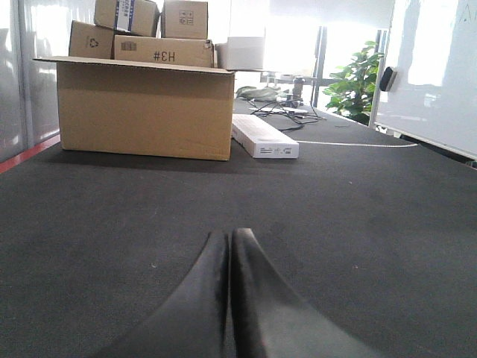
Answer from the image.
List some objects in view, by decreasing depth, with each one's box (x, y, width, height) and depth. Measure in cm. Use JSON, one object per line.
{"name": "black cable", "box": [248, 99, 77, 33], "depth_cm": 200.1}
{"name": "black whiteboard eraser", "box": [379, 66, 18, 26], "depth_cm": 168.1}
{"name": "whiteboard", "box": [376, 0, 101, 159], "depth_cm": 141.4}
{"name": "white rectangular box", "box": [232, 113, 67, 46], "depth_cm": 109.6}
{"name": "small cardboard box", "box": [69, 20, 45, 39], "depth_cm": 95.6}
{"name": "small cardboard box", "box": [161, 0, 47, 40], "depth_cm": 95.4}
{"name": "small cardboard box", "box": [114, 36, 100, 31], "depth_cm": 94.8}
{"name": "small cardboard box", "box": [37, 57, 198, 103], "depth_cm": 94.4}
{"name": "small cardboard box", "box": [216, 37, 49, 33], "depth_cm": 86.9}

